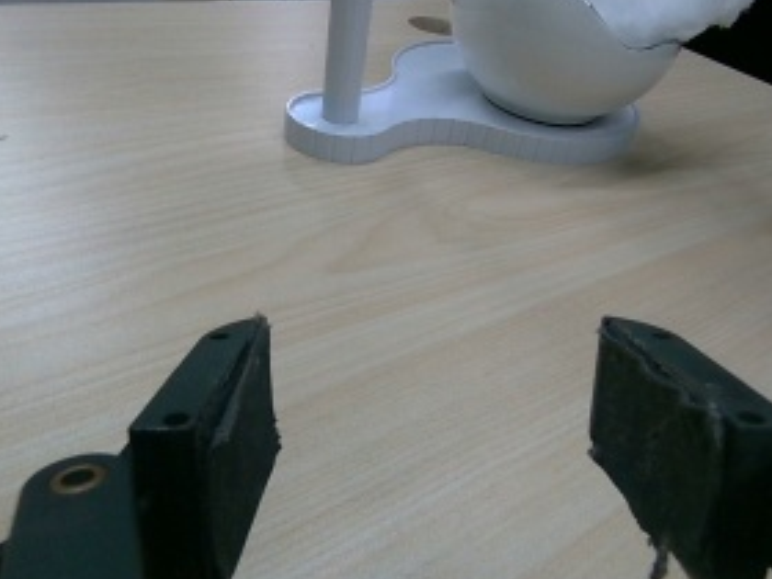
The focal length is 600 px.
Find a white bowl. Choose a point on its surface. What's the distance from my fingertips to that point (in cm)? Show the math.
Where the fingertips would meet: at (436, 357), depth ≈ 11.4 cm
White bowl: at (555, 70), depth ≈ 31.5 cm
Ahead = object depth - fingertip depth = 31.5 - 11.4 = 20.1 cm
Right of the fingertips ≈ 8.0 cm
Down from the fingertips ≈ -13.8 cm
Distance = √(ahead² + right² + down²) = √(20.1² + 8.0² + (-13.8)²) = 25.7 cm
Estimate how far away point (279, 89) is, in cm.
37.0
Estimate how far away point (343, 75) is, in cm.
30.1
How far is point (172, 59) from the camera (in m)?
0.38
